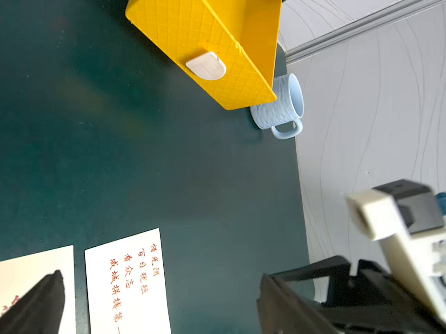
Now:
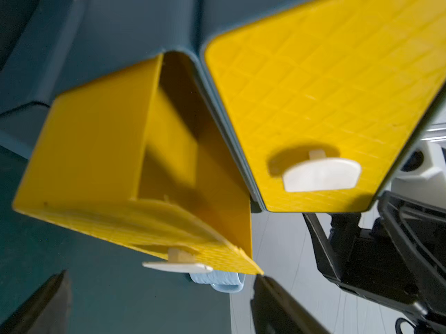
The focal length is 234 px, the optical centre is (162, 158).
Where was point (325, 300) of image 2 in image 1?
[400, 160]
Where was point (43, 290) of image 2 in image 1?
on the gripper
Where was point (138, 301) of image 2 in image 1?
[214, 106]
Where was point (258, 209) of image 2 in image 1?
out of view
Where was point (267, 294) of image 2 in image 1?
on the gripper
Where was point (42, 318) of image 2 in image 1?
on the gripper
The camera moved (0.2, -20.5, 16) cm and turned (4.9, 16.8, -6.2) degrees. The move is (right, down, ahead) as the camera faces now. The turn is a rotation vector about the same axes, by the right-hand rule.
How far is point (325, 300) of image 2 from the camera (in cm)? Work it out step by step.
In image 1: (400, 160)
Lens distortion: small, but non-square pixels can throw off triangulation
Depth ≈ 55.8 cm
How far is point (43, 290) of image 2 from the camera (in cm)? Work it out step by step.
In image 1: it moves with the camera, so can't triangulate
Depth ≈ 8.2 cm
